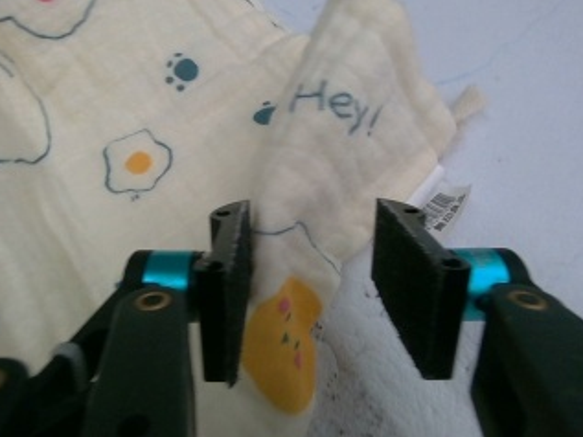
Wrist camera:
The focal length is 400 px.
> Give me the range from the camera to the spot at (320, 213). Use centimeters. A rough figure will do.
~11 cm
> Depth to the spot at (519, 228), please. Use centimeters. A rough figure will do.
~13 cm
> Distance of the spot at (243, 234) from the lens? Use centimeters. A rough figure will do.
~9 cm
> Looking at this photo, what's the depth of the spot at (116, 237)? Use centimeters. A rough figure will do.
~12 cm
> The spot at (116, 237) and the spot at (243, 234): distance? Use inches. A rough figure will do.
~2 in
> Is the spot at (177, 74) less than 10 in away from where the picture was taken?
yes
